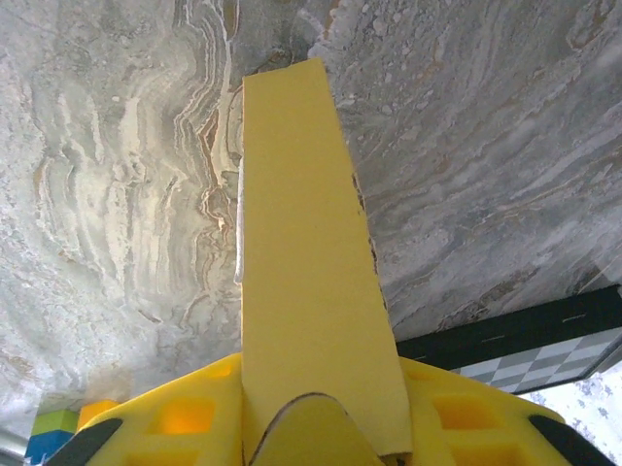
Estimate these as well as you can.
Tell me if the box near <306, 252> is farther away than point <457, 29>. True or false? False
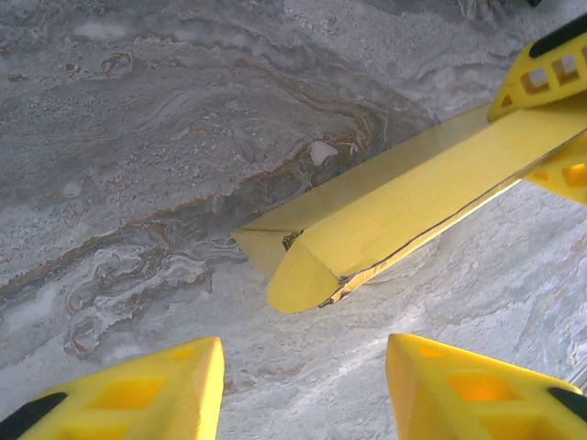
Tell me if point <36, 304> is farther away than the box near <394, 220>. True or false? True
